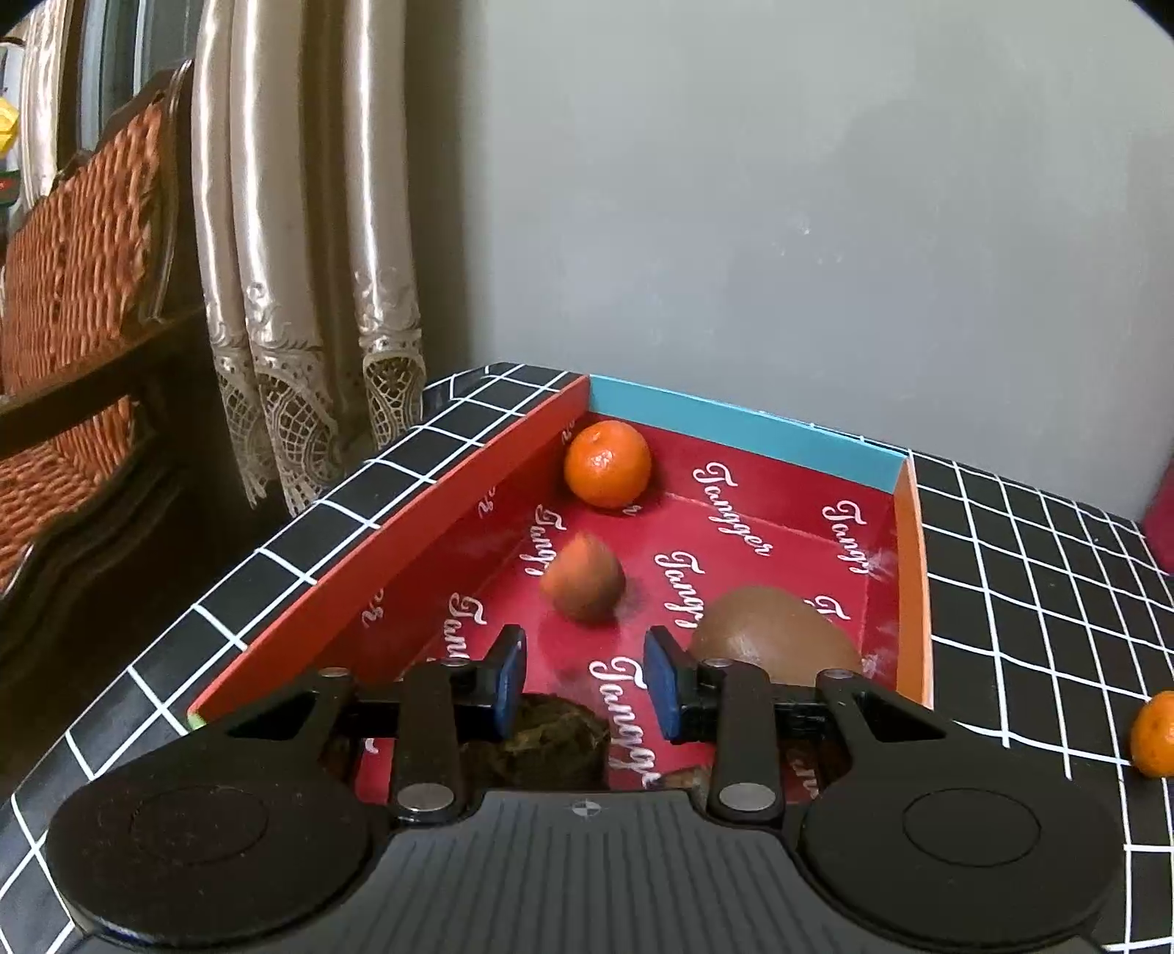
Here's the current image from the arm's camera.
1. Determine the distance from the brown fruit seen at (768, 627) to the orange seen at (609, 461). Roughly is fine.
12 centimetres
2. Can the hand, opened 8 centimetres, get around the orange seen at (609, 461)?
yep
